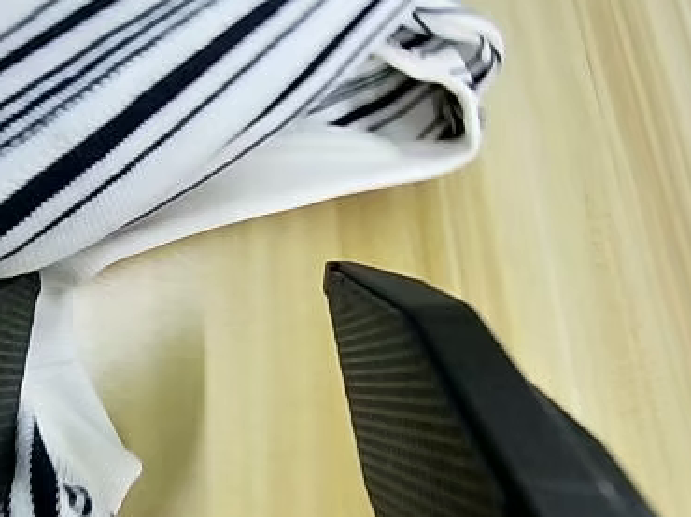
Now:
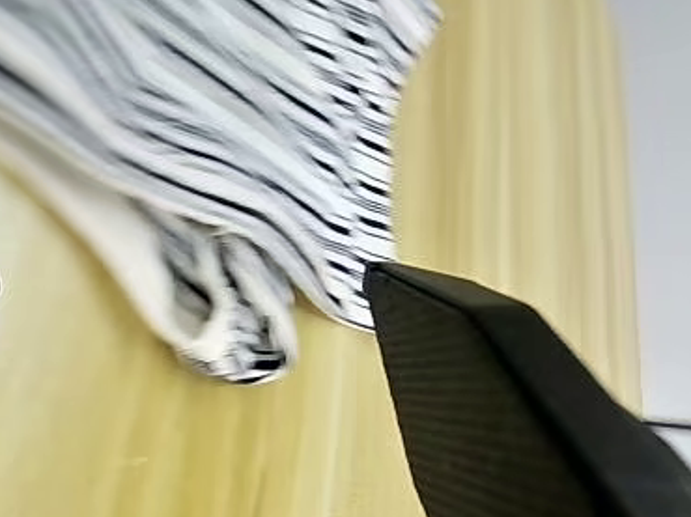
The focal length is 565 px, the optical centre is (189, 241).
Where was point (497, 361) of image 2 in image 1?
on the gripper
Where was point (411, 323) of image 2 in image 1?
on the gripper
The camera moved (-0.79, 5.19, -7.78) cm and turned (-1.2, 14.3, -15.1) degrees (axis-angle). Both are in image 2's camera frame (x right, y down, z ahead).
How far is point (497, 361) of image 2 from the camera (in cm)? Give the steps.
In image 1: it moves with the camera, so can't triangulate
Depth by eye ≈ 6.2 cm
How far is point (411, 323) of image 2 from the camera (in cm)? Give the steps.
In image 1: it moves with the camera, so can't triangulate
Depth by eye ≈ 8.3 cm
